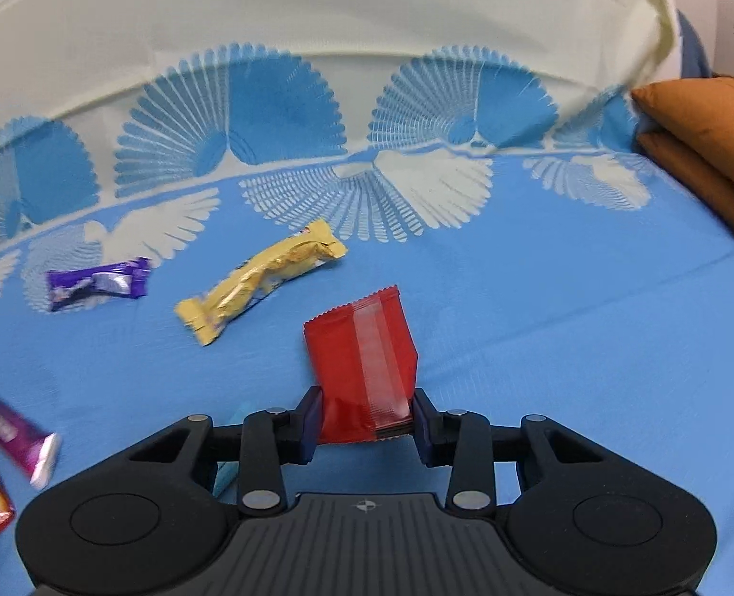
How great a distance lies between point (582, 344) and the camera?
0.196 m

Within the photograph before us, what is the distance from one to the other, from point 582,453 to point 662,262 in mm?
312

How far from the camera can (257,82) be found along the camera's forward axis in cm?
32.1

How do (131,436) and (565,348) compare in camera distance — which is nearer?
(131,436)

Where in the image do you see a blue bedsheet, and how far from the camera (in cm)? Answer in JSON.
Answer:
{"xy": [562, 327], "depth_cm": 20.7}

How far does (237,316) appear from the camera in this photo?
0.725 feet

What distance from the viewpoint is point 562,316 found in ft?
0.699

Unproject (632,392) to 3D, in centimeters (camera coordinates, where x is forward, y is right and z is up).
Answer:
(16.7, 16.2, -5.6)

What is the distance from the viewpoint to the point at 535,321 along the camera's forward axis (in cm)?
21.1

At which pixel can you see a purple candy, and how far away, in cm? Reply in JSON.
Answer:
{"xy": [96, 284], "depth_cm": 23.4}

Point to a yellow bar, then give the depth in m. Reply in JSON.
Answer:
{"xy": [261, 284], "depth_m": 0.227}

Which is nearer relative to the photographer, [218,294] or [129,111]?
[218,294]

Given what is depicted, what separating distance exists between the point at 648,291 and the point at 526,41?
0.361m

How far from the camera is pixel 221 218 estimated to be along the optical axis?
0.308 m

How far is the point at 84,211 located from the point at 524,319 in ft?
1.530

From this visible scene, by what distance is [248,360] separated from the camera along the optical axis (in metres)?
0.197

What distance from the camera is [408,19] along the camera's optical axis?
1.046 feet

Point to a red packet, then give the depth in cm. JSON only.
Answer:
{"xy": [366, 365], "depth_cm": 14.2}

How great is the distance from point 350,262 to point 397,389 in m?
0.139

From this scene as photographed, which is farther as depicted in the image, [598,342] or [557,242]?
[557,242]

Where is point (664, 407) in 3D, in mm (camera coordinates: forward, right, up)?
(156, 186, -66)
